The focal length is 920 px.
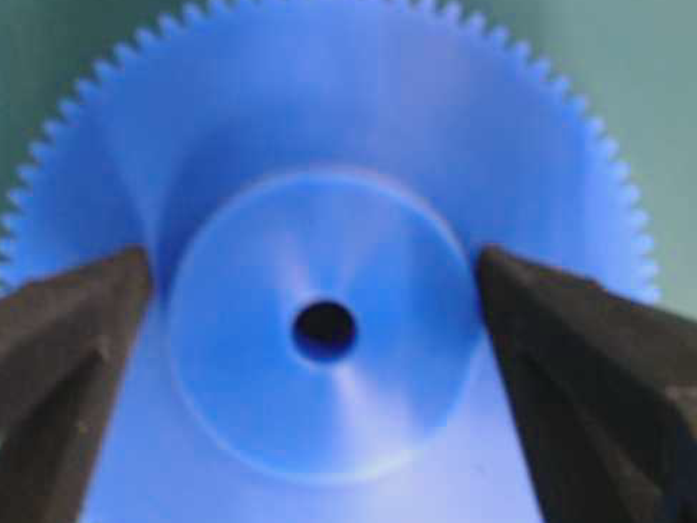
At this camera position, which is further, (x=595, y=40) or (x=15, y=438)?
(x=595, y=40)

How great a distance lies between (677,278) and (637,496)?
6.2 cm

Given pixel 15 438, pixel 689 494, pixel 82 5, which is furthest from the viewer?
pixel 82 5

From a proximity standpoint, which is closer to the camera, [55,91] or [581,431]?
[581,431]

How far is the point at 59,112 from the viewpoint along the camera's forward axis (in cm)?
17.0

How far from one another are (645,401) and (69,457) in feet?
0.27

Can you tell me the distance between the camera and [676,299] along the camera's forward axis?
0.18 meters

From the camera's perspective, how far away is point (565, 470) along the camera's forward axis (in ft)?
0.44

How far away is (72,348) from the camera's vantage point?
13.2 cm

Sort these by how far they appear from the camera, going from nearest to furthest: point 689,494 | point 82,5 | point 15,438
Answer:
point 689,494, point 15,438, point 82,5

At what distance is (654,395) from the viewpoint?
0.327 feet

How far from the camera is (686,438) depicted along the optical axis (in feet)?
0.31

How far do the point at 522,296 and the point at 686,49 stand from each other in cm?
6.5

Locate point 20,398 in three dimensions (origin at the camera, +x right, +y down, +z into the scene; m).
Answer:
(-0.041, 0.017, 0.114)

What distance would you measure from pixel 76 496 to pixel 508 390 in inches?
2.75

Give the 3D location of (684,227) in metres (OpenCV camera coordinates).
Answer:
(0.065, -0.006, 0.176)

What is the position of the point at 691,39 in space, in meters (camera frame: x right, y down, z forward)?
(0.064, -0.041, 0.170)

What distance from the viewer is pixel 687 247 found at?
177 millimetres

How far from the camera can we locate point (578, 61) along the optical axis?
0.17m

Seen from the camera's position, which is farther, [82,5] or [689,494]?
[82,5]

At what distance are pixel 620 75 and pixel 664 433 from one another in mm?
92

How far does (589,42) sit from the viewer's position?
6.69 inches

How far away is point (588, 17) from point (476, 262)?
0.165 feet
